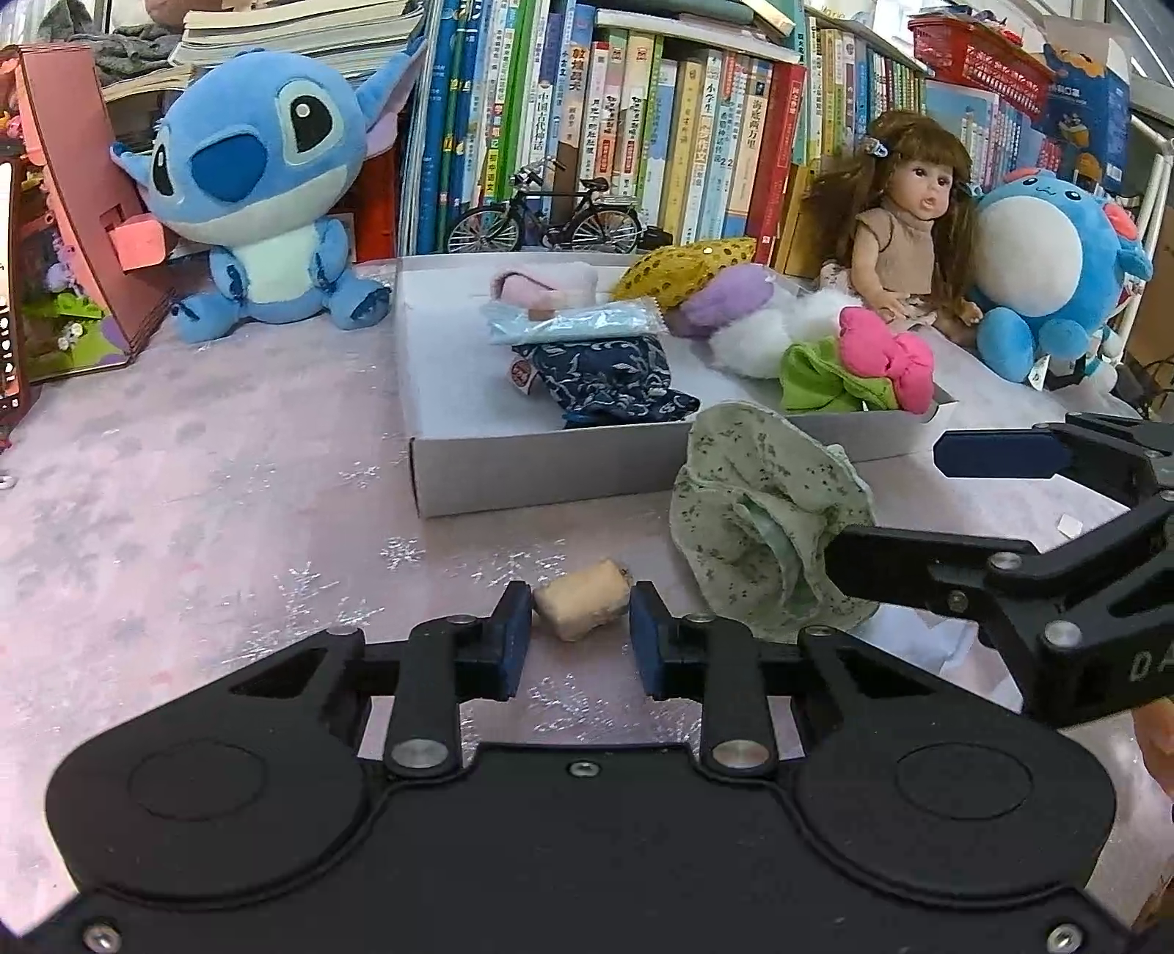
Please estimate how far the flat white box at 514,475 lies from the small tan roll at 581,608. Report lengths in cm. 6.0
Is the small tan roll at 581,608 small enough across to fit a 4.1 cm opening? Yes.
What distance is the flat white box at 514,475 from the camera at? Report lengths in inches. 7.8
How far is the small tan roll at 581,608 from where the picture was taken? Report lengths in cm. 15.8
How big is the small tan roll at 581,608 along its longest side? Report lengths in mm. 30
